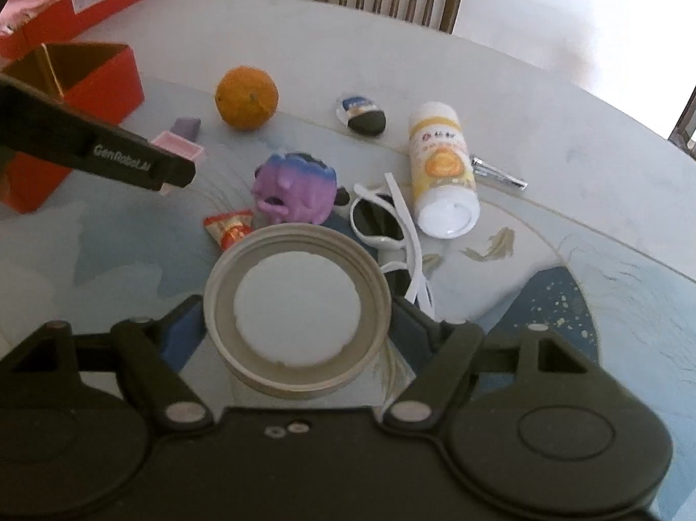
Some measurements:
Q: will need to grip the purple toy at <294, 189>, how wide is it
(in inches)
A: Approximately 2.0 in
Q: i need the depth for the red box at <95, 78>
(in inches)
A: Approximately 11.3 in
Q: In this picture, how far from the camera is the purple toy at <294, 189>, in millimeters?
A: Approximately 224 mm
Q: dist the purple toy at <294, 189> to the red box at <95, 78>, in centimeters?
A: Approximately 21.8 cm
